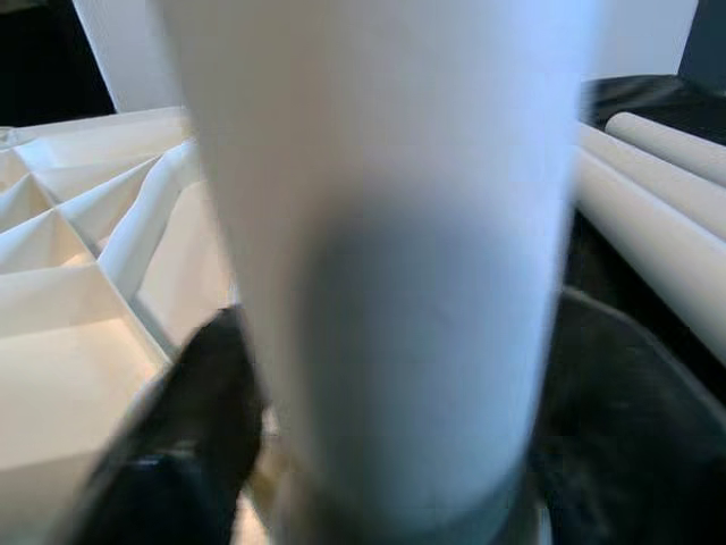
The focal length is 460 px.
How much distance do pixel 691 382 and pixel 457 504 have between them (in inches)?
1.37

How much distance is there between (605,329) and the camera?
0.212ft

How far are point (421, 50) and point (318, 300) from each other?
0.092 ft

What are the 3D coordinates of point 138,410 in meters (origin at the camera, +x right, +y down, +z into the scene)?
(-0.031, 0.020, 0.064)

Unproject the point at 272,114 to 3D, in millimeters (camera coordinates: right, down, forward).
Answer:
(-8, -14, 41)

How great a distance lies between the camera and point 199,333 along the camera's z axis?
0.074 m

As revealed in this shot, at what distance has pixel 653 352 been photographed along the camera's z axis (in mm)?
61

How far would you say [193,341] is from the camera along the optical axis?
71 mm

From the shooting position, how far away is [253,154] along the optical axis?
1.78 inches

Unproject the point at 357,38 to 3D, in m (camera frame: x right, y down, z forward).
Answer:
(0.000, -0.017, 0.035)

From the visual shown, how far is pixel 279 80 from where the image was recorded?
0.039 metres

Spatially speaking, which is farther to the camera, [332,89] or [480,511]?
[480,511]

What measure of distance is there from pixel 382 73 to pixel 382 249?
1.6 centimetres

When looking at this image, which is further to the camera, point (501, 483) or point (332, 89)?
point (501, 483)

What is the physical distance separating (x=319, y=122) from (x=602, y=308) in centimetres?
5.4

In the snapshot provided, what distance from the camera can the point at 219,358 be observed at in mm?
68

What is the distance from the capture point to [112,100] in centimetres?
60.1

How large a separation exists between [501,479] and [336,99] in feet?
0.163

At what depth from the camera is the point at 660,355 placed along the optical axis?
0.061 m
